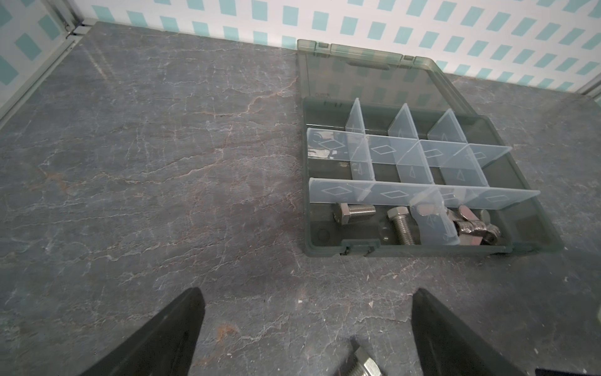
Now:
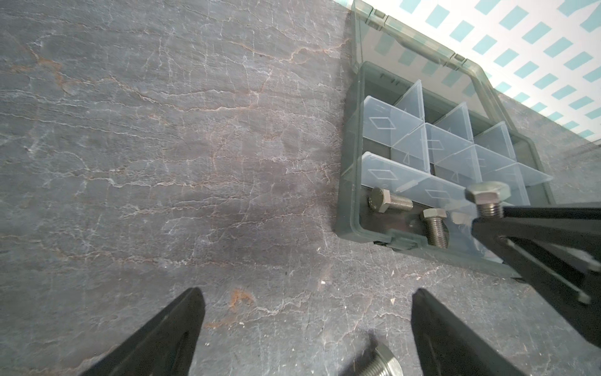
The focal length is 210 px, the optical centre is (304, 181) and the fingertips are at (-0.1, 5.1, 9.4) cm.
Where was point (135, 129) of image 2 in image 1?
[124, 209]
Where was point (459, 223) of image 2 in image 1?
[427, 214]
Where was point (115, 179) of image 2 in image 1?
[112, 254]
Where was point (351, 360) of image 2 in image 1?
[335, 369]
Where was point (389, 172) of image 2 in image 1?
[340, 188]
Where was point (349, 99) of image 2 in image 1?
[302, 131]
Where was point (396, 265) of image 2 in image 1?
[370, 269]
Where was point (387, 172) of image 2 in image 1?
[339, 188]
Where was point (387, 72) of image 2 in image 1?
[328, 99]
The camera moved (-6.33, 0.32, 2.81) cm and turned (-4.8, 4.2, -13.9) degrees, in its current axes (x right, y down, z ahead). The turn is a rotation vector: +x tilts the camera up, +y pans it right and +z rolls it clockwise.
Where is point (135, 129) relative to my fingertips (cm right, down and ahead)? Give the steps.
Match in image 1: (124, 209)
Lens distortion: small
Corrected for the turn = (124, 209) rotated by (4.8, -4.2, 13.9) degrees = (96, 144)
Shift in x = 96 − 135 = -39 px
Pixels from centre = 96 − 304 = -208 px
Depth = (focal length × move right − pixels from centre × move ahead) / shift = (210 × (-6.33) − (-208) × 2.81) / (-39) = (-1329.3 − (-584.48)) / (-39) = -744.82 / (-39) = 19.1 cm
Right of the camera ≈ -15.4 cm
Down from the camera ≈ -4.5 cm
From the fingertips = (right, down, depth) − fingertips = (-15.4, -4.5, 19.1) − (-0.1, 5.1, 9.4) = (-15.3, -9.6, 9.7) cm
Is that point where the fingertips would close? no
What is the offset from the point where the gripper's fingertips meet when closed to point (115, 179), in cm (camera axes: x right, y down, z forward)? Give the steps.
Match in image 1: (112, 254)
Lens distortion: small
Corrected for the turn = (112, 254) rotated by (4.8, -4.2, 13.9) degrees = (74, 187)
Shift in x = 74 − 115 = -41 px
Pixels from centre = 74 − 304 = -230 px
Depth = (focal length × move right − pixels from centre × move ahead) / shift = (210 × (-6.33) − (-230) × 2.81) / (-41) = (-1329.3 − (-646.3)) / (-41) = -683 / (-41) = 16.7 cm
Right of the camera = (x − centre x) × depth / focal length = (115 − 304) × 16.7 / 210 = -15.0 cm
Down from the camera = (y − centre y) × depth / focal length = (179 − 181) × 16.7 / 210 = -0.2 cm
From the fingertips = (right, down, depth) − fingertips = (-15.0, -0.2, 16.7) − (-0.1, 5.1, 9.4) = (-14.9, -5.3, 7.3) cm
Is that point where the fingertips would close? no
